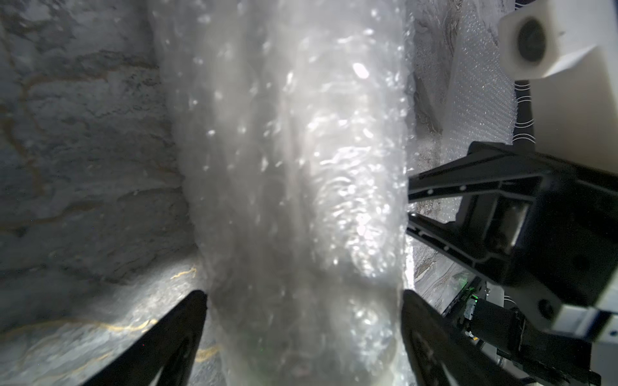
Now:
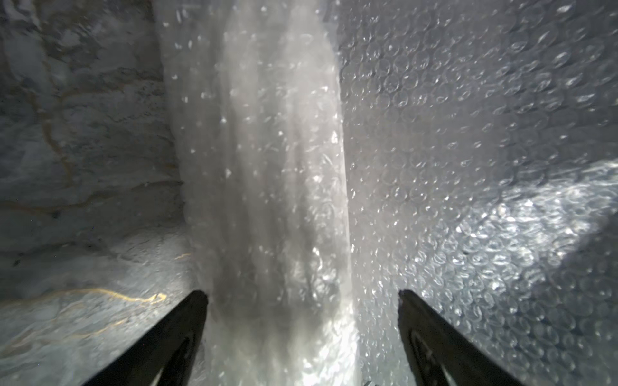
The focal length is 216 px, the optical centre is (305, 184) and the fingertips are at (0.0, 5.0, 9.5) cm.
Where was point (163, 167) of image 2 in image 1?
[157, 172]
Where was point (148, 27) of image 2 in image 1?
[138, 2]
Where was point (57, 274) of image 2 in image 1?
[24, 305]
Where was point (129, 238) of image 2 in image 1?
[115, 256]
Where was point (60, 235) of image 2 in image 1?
[26, 257]
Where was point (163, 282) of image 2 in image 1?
[157, 307]
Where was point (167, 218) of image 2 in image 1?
[162, 232]
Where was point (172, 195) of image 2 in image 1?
[167, 204]
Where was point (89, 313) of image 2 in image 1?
[66, 348]
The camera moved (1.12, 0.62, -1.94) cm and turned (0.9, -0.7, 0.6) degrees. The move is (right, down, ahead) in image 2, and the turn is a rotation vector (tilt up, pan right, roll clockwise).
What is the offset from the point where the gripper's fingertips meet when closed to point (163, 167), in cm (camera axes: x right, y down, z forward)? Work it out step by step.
Same point in image 1: (157, 172)
Lens distortion: small
With the camera's turn undone = (157, 172) rotated by (-0.9, 0.7, -0.6) degrees = (161, 177)
Disparity in y = 177 - 167 = 10 px
Pixels from centre = 177 - 184 = -7 px
Depth = (focal length · move down - pixels from centre · move ahead) / disparity = (216 · 0.62 - (-7) · (-1.94)) / 10 = (133.92 - 13.58) / 10 = 120.34 / 10 = 12.0 cm
Right of the camera = (x - centre x) · depth / focal length = (163 - 305) · 12.0 / 216 = -7.9 cm
Down from the camera = (y - centre y) · depth / focal length = (167 - 184) · 12.0 / 216 = -0.9 cm
Offset = (right, down, depth) - fingertips = (-7.9, -0.9, 12.0) - (0.0, 5.0, 9.5) = (-7.9, -5.9, 2.5) cm
Between the fingers? no
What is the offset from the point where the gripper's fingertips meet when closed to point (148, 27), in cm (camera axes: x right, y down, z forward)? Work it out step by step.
Same point in image 1: (138, 2)
Lens distortion: small
With the camera's turn undone = (138, 2) rotated by (-0.9, 0.7, -0.6) degrees = (142, 11)
Disparity in y = 11 - 27 = -16 px
Pixels from centre = 11 - 184 = -173 px
Depth = (focal length · move down - pixels from centre · move ahead) / disparity = (216 · 0.62 - (-173) · (-1.94)) / (-16) = (133.92 - 335.62) / (-16) = -201.7 / (-16) = 12.6 cm
Right of the camera ≈ -9.2 cm
Down from the camera ≈ -8.6 cm
Offset = (right, down, depth) - fingertips = (-9.2, -8.6, 12.6) - (0.0, 5.0, 9.5) = (-9.2, -13.6, 3.1) cm
Between the fingers? no
